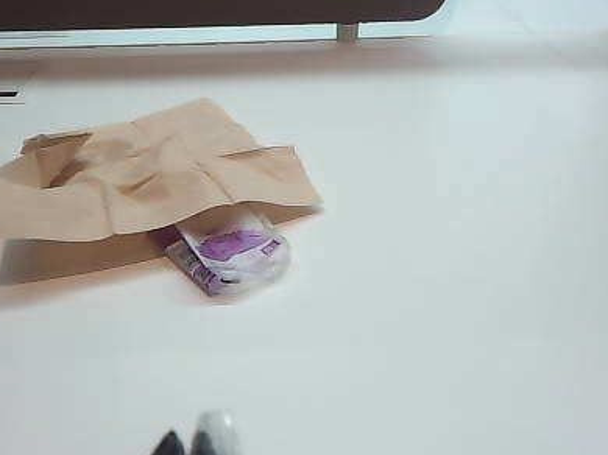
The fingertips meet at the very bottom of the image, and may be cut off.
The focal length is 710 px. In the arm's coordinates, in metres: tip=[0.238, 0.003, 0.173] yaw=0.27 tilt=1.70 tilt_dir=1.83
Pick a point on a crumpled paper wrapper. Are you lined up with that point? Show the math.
Crumpled paper wrapper: pixel (142, 189)
Spot straight below the gripper: below the image
Offset right in the image ≈ -0.071 m
Offset up in the image ≈ 0.313 m
Image right, in the arm's axes = (cos(yaw), sin(yaw)) = (cos(0.27), sin(0.27)) = (0.964, 0.267)
Image up, in the arm's axes = (-sin(yaw), cos(yaw)) = (-0.267, 0.964)
Move = offset right * image right + offset up * image up = -0.071 * (0.964, 0.267) + 0.313 * (-0.267, 0.964) = (-0.152, 0.283) m
Target = tip + move = (0.238, 0.003) + (-0.152, 0.283) = (0.086, 0.286) m
Distance to move = sqrt((-0.152)^2 + 0.283^2) = 0.321 m
Lined up (within 0.02 m)? 0.321 >= 0.02, so no
